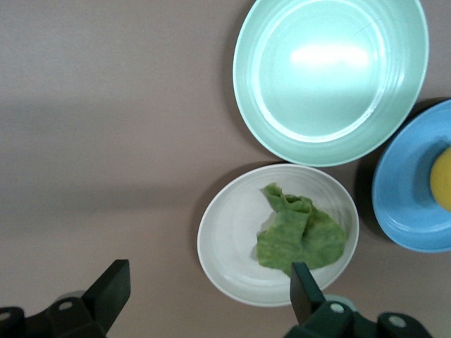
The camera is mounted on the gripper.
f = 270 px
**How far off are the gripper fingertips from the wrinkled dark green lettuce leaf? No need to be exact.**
approx. 202 millimeters

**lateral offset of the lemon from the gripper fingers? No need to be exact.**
right: 259 millimeters

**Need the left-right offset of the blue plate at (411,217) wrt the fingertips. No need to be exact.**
right: 254 millimeters

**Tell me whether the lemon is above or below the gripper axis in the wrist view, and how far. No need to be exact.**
up: 48 millimeters

